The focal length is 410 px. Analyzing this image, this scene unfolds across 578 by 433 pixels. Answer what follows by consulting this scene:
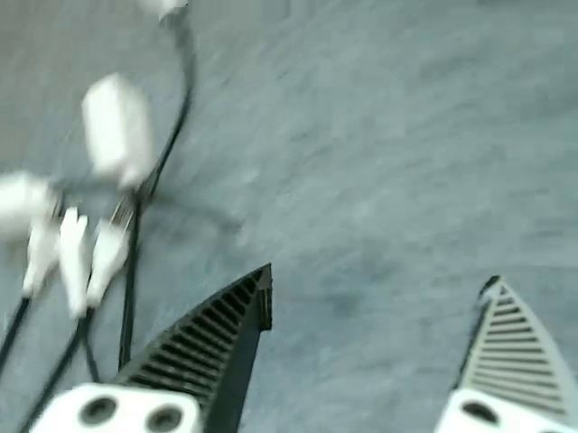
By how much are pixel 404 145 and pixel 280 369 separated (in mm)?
110

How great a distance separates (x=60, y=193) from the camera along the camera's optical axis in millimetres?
255

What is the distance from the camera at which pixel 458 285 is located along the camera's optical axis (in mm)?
156

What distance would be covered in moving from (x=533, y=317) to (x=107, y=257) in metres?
0.196

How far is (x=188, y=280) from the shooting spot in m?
0.204

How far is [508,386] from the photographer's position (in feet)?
0.259

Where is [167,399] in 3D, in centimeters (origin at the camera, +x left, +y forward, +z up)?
(2.2, 7.5, -3.4)

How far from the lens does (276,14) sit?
0.223 metres

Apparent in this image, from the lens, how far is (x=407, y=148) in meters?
0.176

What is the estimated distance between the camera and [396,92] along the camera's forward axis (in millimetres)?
184

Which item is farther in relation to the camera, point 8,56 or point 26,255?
point 8,56

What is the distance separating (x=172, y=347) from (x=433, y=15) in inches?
7.04

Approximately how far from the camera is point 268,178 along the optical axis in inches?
7.85

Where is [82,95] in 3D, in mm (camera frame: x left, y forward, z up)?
(136, 270, 80)

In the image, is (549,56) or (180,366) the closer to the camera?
(180,366)

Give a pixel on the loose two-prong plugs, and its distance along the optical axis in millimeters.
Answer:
(73, 257), 219 millimeters

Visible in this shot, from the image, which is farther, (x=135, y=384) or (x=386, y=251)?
(x=386, y=251)

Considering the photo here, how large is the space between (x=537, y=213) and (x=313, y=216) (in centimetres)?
8.7
